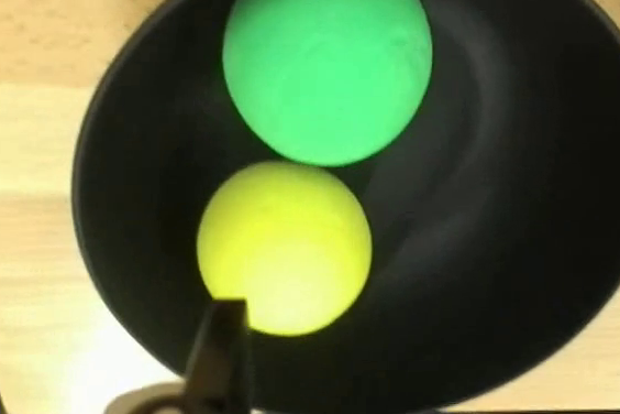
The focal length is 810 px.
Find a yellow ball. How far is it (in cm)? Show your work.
Position in the image: (281, 235)
Edges: (217, 192), (355, 300)
Size in the image = sqrt((355 - 217)^2 + (300 - 192)^2) = 175 px
Real size ≈ 5.5 cm
Depth = focal length * real size / size in the image = 810 * 5.5 / 175 = 25.5 cm
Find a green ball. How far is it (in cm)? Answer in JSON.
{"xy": [325, 50], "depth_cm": 20.1}
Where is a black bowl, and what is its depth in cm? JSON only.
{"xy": [507, 193], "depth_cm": 28.5}
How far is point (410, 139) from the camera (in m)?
0.283
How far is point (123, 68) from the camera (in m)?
0.203
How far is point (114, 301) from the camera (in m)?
0.245
